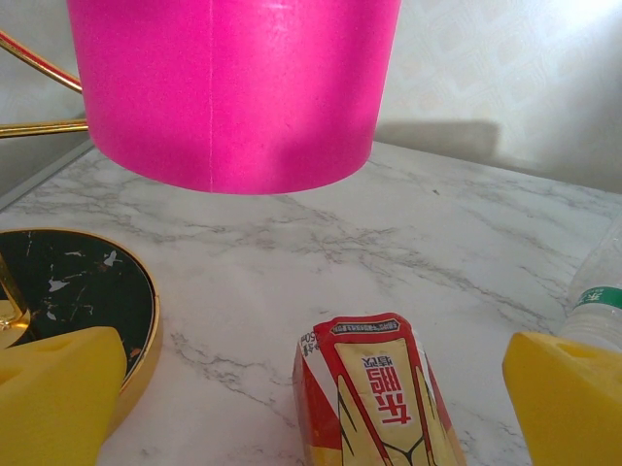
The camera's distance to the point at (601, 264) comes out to 257 mm.
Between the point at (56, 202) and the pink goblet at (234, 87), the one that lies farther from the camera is the point at (56, 202).
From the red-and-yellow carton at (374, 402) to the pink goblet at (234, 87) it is 121 mm.
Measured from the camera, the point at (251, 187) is 94 mm away.
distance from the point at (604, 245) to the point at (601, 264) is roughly 26 mm
